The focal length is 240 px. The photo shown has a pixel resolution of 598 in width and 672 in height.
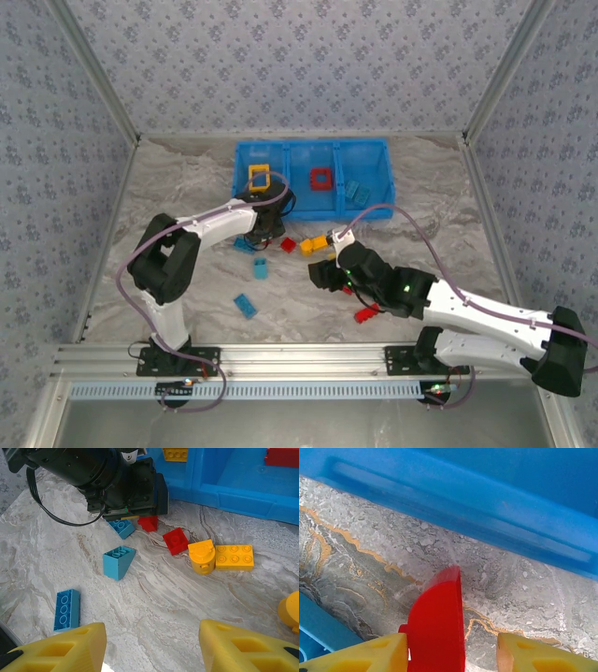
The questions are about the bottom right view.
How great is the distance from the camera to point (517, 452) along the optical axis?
0.361ft

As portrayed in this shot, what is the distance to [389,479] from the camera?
58mm

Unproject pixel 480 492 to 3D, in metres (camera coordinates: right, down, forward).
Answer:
(0.008, -0.017, 0.060)

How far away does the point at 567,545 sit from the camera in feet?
0.21

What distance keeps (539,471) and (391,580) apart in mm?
88

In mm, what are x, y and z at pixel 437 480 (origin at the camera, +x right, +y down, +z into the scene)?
(-3, -20, 59)

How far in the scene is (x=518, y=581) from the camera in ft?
0.40

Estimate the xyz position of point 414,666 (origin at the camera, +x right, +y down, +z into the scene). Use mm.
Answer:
(-12, 39, 89)

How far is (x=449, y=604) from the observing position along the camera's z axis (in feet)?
0.28

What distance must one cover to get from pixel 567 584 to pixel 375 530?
100mm

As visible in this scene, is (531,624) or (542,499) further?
(531,624)

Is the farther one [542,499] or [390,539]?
[390,539]

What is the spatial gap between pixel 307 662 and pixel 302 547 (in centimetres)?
6.4

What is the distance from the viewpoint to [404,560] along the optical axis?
11.6 cm

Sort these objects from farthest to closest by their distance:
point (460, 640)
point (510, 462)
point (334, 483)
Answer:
point (510, 462) → point (460, 640) → point (334, 483)

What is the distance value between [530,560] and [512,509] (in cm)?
6.6

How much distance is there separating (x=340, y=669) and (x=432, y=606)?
0.03 metres

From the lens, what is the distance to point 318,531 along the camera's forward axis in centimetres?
11.2

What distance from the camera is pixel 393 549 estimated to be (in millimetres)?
115

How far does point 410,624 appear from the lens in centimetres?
8.8

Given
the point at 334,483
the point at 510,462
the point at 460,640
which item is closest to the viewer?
the point at 334,483

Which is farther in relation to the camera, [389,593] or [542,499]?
[389,593]

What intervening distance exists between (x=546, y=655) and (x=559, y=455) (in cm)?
9.0
